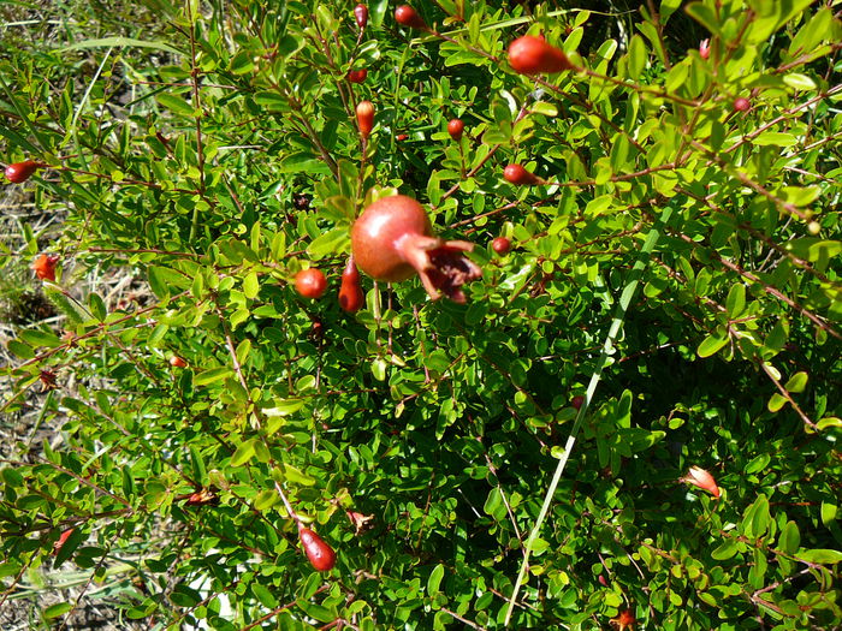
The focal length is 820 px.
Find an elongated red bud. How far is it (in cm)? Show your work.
Pixel: (350, 289)
Endpoints: (350, 256), (351, 313)
Apparent size = sqrt((351 - 350)^2 + (313 - 256)^2) = 57 px
Real size: about 2.7 cm
Depth = focal length * real size / apparent size = 820 * 2.7 / 57 = 38.8 cm
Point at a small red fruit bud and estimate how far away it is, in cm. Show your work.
Pixel: (537, 57)
Endpoints: (509, 51), (573, 65)
Apparent size = sqrt((573 - 509)^2 + (65 - 51)^2) = 66 px
Real size: about 2.7 cm
Depth = focal length * real size / apparent size = 820 * 2.7 / 66 = 33.5 cm
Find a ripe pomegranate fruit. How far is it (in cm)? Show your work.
Pixel: (410, 249)
Endpoints: (357, 219), (469, 281)
Apparent size = sqrt((469 - 357)^2 + (281 - 219)^2) = 128 px
Real size: about 5.2 cm
Depth = focal length * real size / apparent size = 820 * 5.2 / 128 = 33.3 cm
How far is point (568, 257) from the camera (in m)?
0.428
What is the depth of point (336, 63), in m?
0.455
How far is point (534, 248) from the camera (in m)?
0.419
